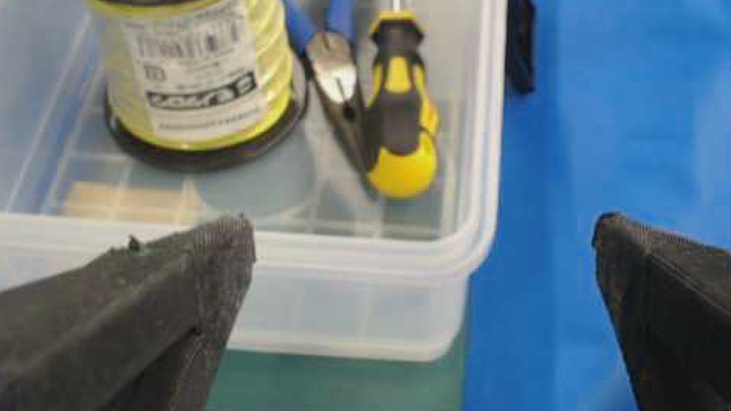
Question: Determine whether the barcode sticker at (197,73) is narrower than 0.1 m.
Answer: yep

Question: What's the camera depth reading for the barcode sticker at (197,73) in m?
Answer: ~0.337 m

